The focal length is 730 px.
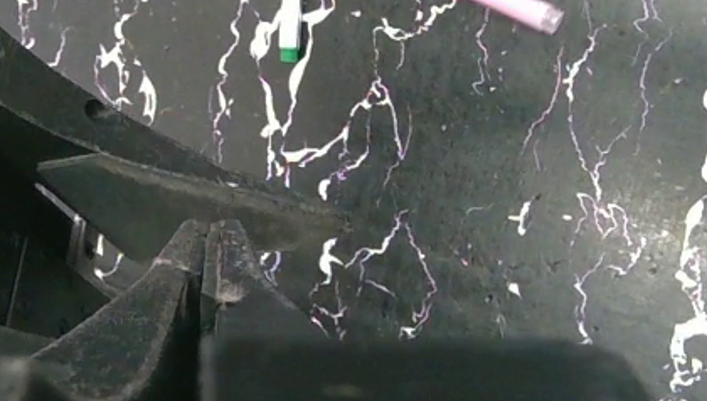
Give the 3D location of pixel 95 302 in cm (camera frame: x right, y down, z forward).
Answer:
(-7.8, 3.1, 21.3)

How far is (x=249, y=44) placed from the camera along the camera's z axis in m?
0.391

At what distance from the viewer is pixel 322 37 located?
37.2 cm

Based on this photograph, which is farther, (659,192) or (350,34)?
(350,34)

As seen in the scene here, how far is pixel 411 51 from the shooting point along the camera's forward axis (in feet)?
1.163

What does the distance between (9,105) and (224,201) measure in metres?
0.062

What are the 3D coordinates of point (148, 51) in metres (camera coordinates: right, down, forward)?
(-0.123, -0.089, 0.421)

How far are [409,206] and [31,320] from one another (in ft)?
0.728

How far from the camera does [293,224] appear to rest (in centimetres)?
21.0

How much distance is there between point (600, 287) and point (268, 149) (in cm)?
17.8

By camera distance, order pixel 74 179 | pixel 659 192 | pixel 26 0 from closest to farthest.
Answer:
pixel 74 179 < pixel 659 192 < pixel 26 0

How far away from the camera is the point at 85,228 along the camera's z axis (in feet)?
0.700

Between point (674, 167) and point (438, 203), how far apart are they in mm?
102

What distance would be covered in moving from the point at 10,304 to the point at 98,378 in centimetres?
12.5

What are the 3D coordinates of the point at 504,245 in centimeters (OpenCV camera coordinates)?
(6.9, 2.0, 35.8)

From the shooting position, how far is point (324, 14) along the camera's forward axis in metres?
0.369

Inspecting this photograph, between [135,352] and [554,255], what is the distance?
0.960 feet

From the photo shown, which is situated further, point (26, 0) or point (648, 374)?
point (26, 0)

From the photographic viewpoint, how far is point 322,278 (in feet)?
1.327

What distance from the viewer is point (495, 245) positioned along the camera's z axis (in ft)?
1.179

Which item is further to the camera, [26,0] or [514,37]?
[26,0]

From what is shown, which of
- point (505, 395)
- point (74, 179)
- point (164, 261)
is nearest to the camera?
point (505, 395)

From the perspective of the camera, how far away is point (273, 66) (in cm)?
38.8
